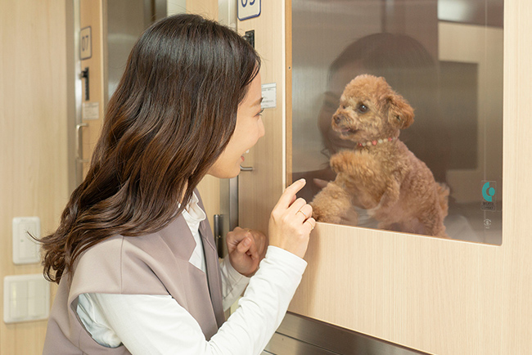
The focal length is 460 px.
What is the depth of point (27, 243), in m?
1.579
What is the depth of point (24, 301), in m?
1.593
